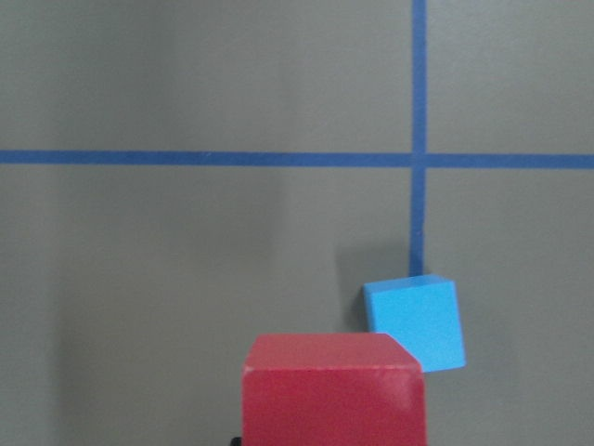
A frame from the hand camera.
[request] I want to know how far the spot at (583,37) is from the camera.
[reply] around 0.295m
[request] What's the camera's distance to the spot at (1,356)?
[reply] around 0.314m
[request] the depth at the spot at (264,322)?
[reply] around 0.305m
[request] Checking: how far is the spot at (233,93) from the spot at (583,37)?
[reply] around 0.246m
[request] How much distance separates the camera from the spot at (540,147)?
[reply] around 0.296m
[request] What distance is the spot at (233,93) from the camera at?
[reply] around 0.308m
[request] Need depth of the spot at (445,25) from the camera.
[reply] around 0.301m
